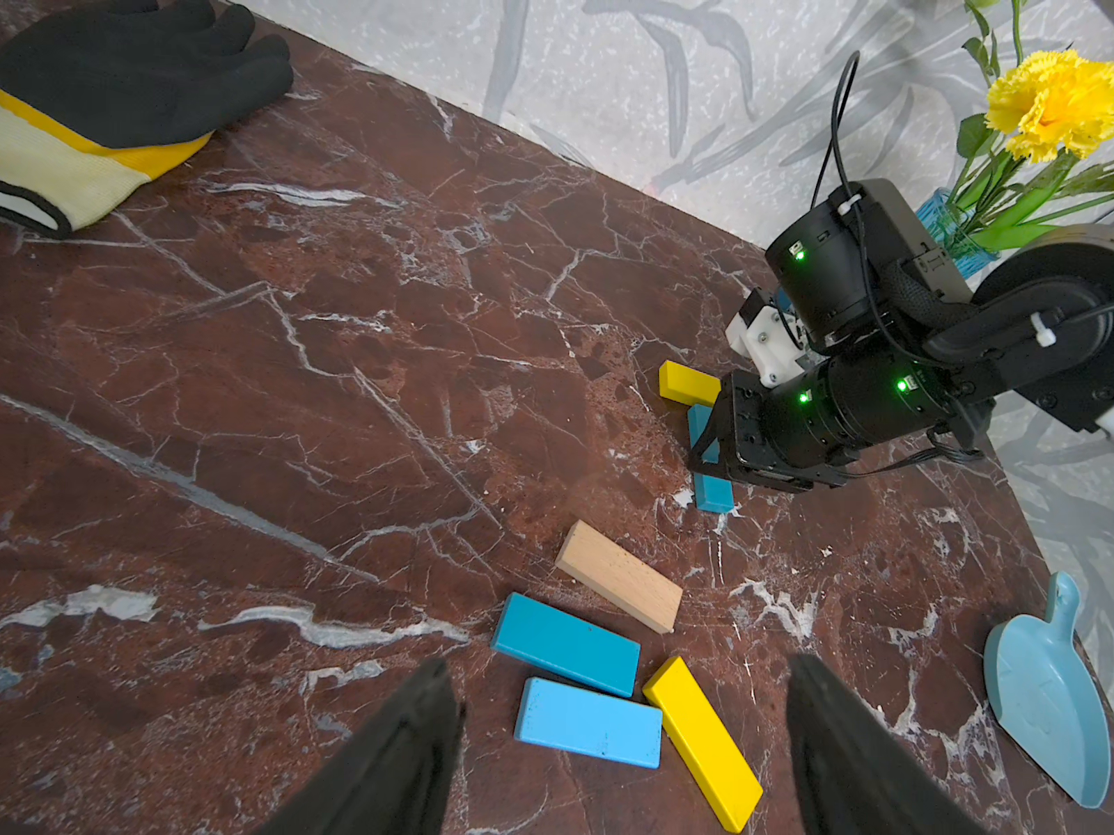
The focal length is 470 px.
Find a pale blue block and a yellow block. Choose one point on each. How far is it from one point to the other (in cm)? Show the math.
Pale blue block: pixel (574, 720), depth ≈ 26.6 cm
Yellow block: pixel (699, 735), depth ≈ 29.5 cm
Offset in the image plane ≈ 8.1 cm
Depth offset = 29.5 - 26.6 = 2.9 cm
Straight-line distance = √(offset in the image plane² + depth offset²) = √(8.1² + 2.9²) = 8.6 cm
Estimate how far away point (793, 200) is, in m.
0.623
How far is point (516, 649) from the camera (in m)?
0.269
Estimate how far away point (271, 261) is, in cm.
32.2
